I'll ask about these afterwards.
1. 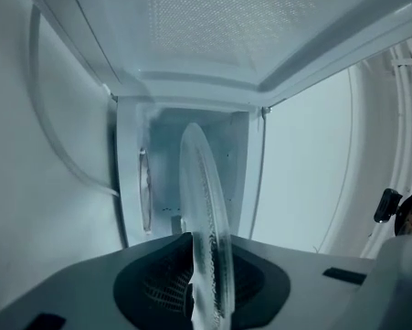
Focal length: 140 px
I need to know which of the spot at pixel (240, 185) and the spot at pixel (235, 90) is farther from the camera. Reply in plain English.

Of the pair the spot at pixel (240, 185) and the spot at pixel (235, 90), the one farther out is the spot at pixel (240, 185).

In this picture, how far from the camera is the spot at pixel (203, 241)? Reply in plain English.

The spot at pixel (203, 241) sits 9.7 centimetres from the camera.

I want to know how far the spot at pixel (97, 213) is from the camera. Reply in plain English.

The camera's distance to the spot at pixel (97, 213) comes out to 15.3 centimetres.

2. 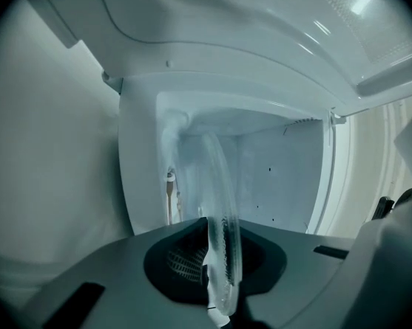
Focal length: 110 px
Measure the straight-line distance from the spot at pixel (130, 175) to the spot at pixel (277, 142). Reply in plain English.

A straight line from the spot at pixel (130, 175) to the spot at pixel (277, 142) would be 21.3 centimetres long.

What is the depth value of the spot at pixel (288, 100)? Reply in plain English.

Relative to the camera, the spot at pixel (288, 100) sits at a depth of 8.4 centimetres.

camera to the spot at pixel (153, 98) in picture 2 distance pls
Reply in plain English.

The camera's distance to the spot at pixel (153, 98) in picture 2 comes out to 8.5 centimetres.

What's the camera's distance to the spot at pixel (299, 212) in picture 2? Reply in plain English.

The estimated depth of the spot at pixel (299, 212) in picture 2 from the camera is 12.6 centimetres.

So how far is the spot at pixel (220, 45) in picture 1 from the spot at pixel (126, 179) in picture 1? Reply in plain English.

From the spot at pixel (220, 45) in picture 1 to the spot at pixel (126, 179) in picture 1 it is 20.3 centimetres.

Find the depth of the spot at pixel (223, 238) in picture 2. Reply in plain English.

The estimated depth of the spot at pixel (223, 238) in picture 2 from the camera is 8.0 centimetres.

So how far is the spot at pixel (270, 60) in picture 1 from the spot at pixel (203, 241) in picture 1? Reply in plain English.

Straight-line distance, the spot at pixel (270, 60) in picture 1 to the spot at pixel (203, 241) in picture 1: 17.6 centimetres.

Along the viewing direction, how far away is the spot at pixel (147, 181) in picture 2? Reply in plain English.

Measured from the camera, the spot at pixel (147, 181) in picture 2 is 7.7 centimetres away.

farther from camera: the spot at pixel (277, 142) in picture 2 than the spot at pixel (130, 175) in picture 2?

yes

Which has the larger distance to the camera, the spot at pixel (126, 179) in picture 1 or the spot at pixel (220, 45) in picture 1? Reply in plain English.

Comparing the spot at pixel (126, 179) in picture 1 with the spot at pixel (220, 45) in picture 1, the object at greater depth is the spot at pixel (126, 179) in picture 1.

